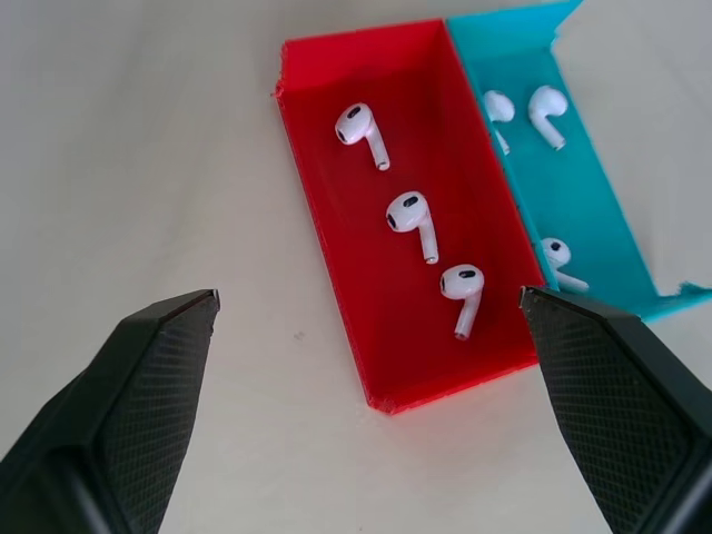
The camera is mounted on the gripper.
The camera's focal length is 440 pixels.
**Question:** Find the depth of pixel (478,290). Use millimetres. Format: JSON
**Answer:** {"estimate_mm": 224}

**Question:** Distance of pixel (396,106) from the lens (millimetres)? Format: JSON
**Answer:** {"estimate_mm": 257}

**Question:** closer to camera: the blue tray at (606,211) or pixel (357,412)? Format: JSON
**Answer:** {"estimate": "pixel (357,412)"}

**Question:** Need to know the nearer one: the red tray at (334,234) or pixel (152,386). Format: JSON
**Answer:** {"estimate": "pixel (152,386)"}

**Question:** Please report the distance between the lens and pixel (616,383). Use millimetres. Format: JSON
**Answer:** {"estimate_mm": 68}

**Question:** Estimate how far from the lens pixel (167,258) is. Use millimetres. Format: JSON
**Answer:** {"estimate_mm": 223}

